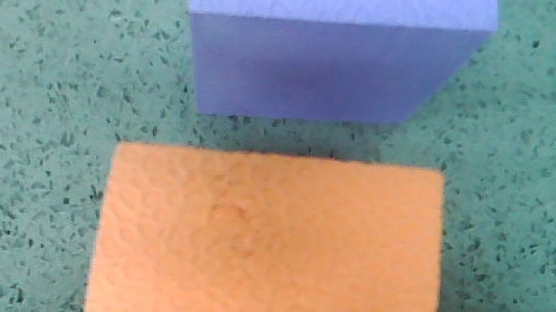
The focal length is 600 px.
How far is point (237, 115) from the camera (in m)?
0.17
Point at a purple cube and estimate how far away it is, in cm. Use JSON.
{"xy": [301, 40], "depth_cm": 12.4}
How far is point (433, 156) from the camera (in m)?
0.18
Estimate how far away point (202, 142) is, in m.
0.17
